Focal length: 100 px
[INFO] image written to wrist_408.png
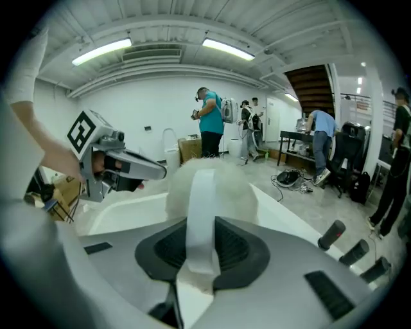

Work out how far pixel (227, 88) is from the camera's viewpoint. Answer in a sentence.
That's 2.5 metres.

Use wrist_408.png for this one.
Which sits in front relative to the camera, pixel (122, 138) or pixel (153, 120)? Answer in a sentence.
Pixel (122, 138) is closer to the camera.

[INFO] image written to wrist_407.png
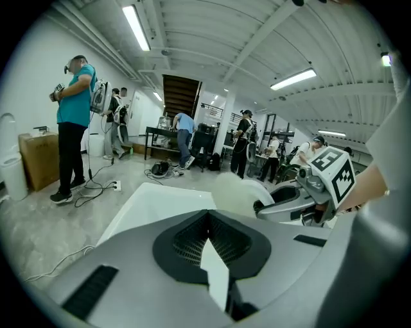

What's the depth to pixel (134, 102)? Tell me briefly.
About 3.0 metres from the camera.

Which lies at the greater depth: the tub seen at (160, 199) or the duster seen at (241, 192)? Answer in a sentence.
The tub is further.

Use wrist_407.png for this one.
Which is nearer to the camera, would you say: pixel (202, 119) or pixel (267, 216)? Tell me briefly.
pixel (267, 216)

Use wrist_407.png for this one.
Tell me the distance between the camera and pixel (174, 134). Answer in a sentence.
The camera is 2.2 metres from pixel (174, 134).

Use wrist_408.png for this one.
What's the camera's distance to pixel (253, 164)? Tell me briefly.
Around 2.2 metres.

